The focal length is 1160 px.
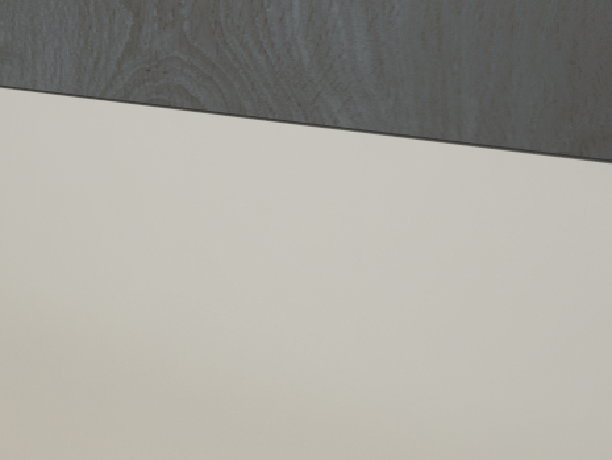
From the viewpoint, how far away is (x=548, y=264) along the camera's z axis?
0.93ft

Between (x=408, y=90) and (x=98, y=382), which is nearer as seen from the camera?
(x=408, y=90)

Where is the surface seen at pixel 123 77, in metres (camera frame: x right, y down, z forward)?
(-0.06, -0.05, 0.36)

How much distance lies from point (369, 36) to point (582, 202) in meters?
0.07

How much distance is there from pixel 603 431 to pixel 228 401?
125 mm

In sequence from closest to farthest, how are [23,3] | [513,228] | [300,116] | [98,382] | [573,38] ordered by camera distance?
1. [573,38]
2. [513,228]
3. [300,116]
4. [23,3]
5. [98,382]

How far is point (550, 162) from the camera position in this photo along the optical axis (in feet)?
0.90

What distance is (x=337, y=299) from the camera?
0.33 meters

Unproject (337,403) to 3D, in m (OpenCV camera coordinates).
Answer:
(0.01, 0.05, 0.34)

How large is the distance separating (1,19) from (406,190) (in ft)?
0.52

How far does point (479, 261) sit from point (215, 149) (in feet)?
0.29

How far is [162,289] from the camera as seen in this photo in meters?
0.37

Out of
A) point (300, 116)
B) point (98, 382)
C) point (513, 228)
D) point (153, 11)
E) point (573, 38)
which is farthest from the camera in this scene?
point (98, 382)

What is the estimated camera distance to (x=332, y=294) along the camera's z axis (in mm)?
328

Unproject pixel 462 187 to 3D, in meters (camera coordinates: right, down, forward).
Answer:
(0.04, -0.01, 0.29)

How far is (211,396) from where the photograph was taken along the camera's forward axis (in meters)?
0.37

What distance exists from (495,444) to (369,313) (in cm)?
5

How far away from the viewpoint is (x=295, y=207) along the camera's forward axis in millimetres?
328

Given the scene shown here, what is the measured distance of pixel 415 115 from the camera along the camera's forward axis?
30cm

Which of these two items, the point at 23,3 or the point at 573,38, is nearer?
the point at 573,38

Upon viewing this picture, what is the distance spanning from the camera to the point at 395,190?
305 mm

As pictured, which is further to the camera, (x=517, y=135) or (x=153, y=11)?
(x=153, y=11)

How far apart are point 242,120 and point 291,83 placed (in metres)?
0.02
